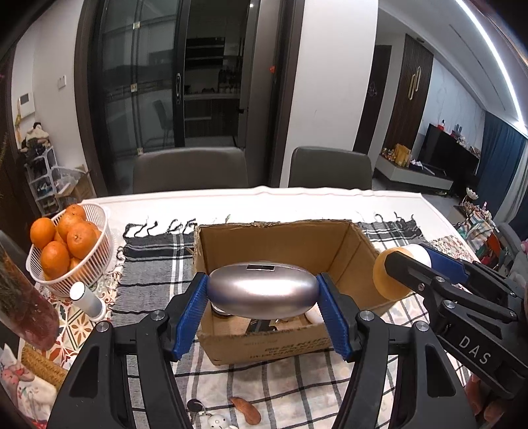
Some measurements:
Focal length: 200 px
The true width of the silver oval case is 3.1 centimetres.
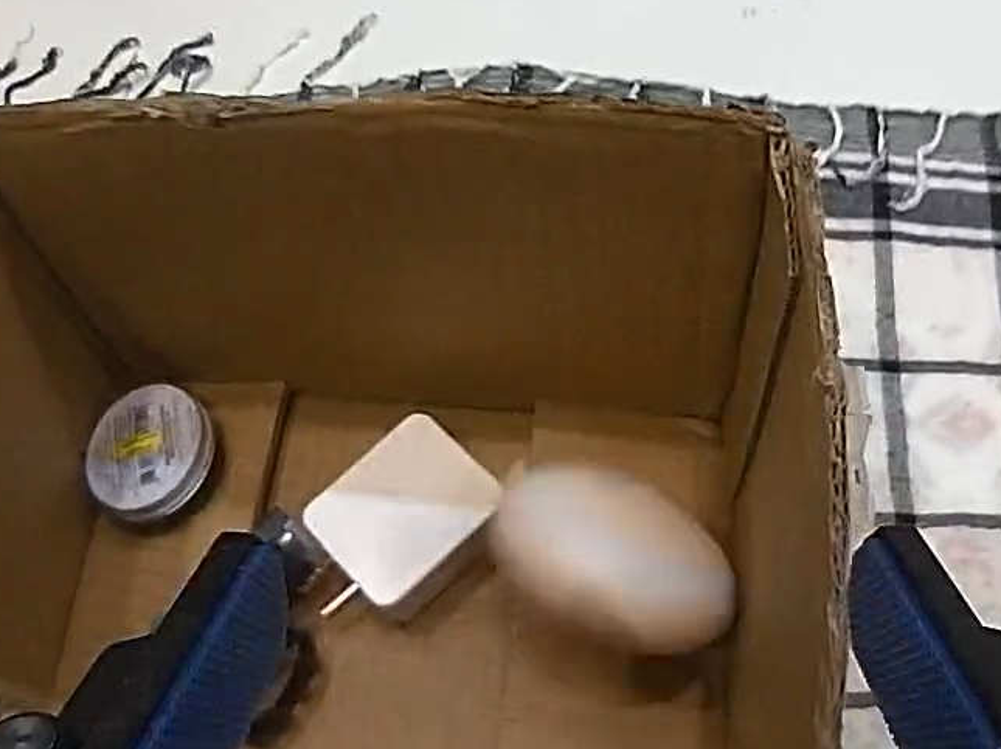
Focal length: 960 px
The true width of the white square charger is 5.4 centimetres.
